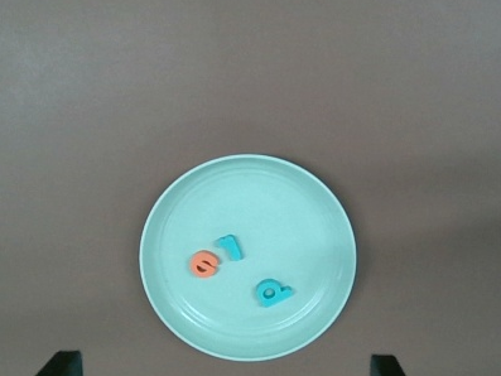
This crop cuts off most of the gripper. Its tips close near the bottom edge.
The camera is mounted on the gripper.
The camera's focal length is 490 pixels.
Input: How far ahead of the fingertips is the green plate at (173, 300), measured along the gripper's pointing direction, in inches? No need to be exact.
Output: 12 inches.
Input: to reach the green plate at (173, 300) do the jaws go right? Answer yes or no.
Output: No.
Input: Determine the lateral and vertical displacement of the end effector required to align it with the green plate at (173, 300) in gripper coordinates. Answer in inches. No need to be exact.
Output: Left by 3 inches, down by 3 inches.
